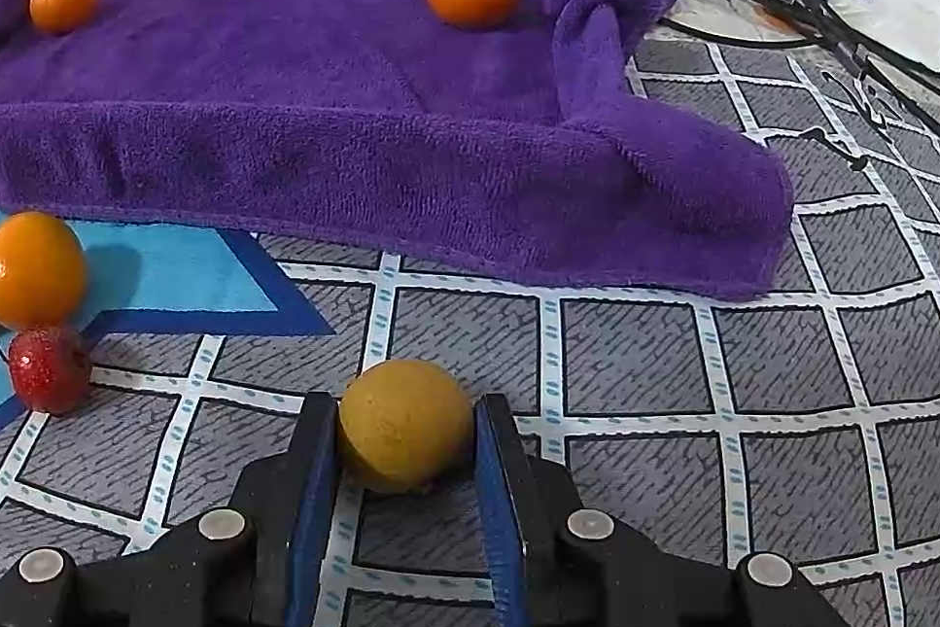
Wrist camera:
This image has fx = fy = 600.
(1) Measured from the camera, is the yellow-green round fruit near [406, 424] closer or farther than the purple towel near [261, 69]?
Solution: closer
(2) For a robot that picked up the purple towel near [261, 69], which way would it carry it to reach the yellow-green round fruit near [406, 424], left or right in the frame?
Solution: right
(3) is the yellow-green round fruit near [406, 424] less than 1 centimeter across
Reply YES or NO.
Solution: NO
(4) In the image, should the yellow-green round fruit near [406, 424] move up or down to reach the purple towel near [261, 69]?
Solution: up
